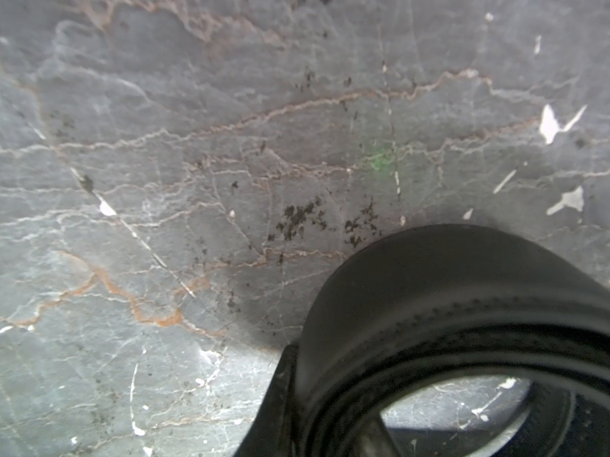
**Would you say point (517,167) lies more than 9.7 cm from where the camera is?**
No.

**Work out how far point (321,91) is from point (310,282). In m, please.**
Taking depth into account, point (321,91) and point (310,282) are 0.051 m apart.

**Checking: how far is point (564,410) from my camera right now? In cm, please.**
In this image, the depth of point (564,410) is roughly 9.0 cm.

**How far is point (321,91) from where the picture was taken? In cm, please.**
In this image, the depth of point (321,91) is roughly 6.3 cm.

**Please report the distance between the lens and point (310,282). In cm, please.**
From the viewpoint of this photo, point (310,282) is 8.2 cm away.

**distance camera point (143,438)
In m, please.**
The camera sees point (143,438) at a depth of 0.111 m.

